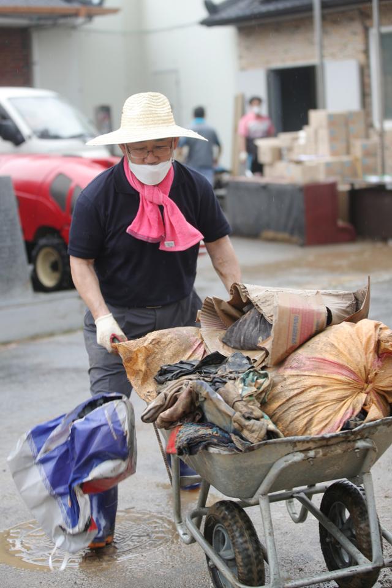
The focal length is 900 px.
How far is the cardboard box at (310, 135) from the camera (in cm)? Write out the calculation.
Edges: (309, 126), (309, 143)
Real size ≈ 25.5 cm
Apparent size = 143 − 126 = 17 px
Depth = focal length × real size / apparent size = 900 × 25.5 / 17 = 1350.0 cm
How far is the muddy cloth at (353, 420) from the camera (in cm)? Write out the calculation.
Edges: (340, 430), (365, 411)
Real size ≈ 10.5 cm
Apparent size = √((365 − 340)² + (430 − 411)²) = 31 px
Depth = focal length × real size / apparent size = 900 × 10.5 / 31 = 304.8 cm
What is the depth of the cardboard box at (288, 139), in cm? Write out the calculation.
Edges: (277, 136), (297, 135)
Real size ≈ 33.9 cm
Apparent size = √((297 − 277)² + (136 − 135)²) = 20 px
Depth = focal length × real size / apparent size = 900 × 33.9 / 20 = 1525.5 cm
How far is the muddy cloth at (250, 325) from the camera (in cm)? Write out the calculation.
Edges: (227, 346), (262, 314)
Real size ≈ 18.1 cm
Apparent size = √((262 − 227)² + (346 − 314)²) = 47 px
Depth = focal length × real size / apparent size = 900 × 18.1 / 47 = 346.6 cm
